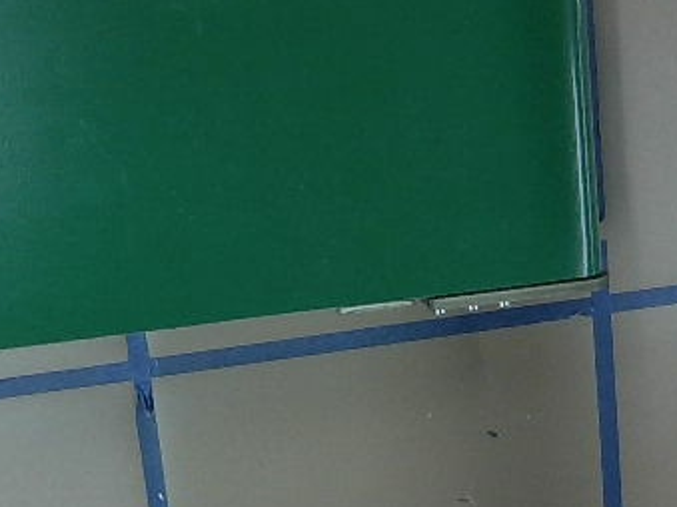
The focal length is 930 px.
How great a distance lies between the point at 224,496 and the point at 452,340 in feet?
0.463

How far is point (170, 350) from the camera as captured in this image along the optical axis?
458mm

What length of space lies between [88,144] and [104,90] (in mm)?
23

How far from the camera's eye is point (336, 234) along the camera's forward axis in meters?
0.391

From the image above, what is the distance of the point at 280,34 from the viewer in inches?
14.79

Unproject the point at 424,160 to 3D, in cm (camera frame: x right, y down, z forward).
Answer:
(3.6, -3.9, 39.2)

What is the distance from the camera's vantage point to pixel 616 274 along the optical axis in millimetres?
483

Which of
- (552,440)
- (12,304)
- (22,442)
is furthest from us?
(552,440)

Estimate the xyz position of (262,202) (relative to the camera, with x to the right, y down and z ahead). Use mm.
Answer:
(-32, -21, 385)

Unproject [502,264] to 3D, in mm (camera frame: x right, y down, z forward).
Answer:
(70, 5, 402)

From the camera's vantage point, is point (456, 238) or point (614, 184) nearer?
point (456, 238)

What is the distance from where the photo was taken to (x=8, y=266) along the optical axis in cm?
37.6

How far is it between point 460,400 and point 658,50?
0.200 meters

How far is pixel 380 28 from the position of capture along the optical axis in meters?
0.381

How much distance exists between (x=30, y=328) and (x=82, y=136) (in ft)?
0.271

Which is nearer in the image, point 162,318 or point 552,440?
point 162,318

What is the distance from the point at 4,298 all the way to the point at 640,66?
1.049 feet

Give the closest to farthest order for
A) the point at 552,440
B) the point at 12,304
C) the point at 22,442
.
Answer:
the point at 12,304
the point at 22,442
the point at 552,440

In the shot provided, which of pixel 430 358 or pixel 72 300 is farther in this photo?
pixel 430 358

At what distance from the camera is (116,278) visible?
382 mm

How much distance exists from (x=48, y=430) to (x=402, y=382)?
17.9cm

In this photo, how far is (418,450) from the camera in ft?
1.588

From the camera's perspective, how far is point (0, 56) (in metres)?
0.363
